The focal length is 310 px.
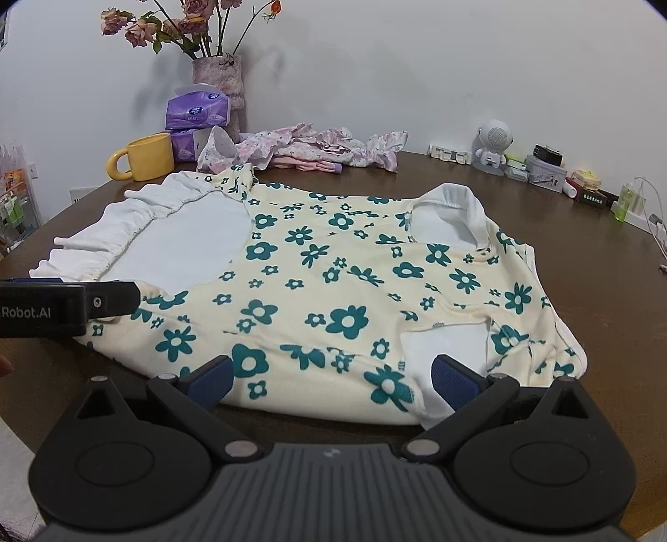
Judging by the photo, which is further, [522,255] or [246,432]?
[522,255]

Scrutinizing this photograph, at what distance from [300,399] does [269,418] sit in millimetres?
22

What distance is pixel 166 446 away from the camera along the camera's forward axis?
0.05 meters

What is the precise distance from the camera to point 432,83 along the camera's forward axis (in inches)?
23.95

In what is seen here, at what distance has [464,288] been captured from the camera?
26.5 cm

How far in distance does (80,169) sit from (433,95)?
4.310 feet

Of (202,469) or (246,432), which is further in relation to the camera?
(246,432)

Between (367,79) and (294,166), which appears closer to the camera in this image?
(294,166)

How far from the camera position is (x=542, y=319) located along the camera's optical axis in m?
0.20

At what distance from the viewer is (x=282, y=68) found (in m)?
0.64

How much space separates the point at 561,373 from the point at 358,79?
28.92 inches

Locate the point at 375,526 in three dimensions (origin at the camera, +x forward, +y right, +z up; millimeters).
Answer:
(36, 6, -37)

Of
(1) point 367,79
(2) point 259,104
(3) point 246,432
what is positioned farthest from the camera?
(2) point 259,104

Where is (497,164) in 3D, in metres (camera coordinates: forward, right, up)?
(0.630, 0.393, 0.285)

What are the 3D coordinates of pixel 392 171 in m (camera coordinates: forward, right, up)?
(0.540, 0.108, 0.207)

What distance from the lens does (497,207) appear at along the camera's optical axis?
0.46m

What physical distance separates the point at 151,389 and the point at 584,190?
2.885 feet

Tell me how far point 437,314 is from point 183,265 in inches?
9.21

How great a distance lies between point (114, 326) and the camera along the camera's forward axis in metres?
0.20

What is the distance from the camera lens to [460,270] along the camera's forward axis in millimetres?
287

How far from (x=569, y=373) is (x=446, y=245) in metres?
0.18

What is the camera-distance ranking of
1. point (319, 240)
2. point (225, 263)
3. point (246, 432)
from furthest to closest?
point (319, 240)
point (225, 263)
point (246, 432)

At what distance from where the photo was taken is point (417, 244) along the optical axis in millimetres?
303
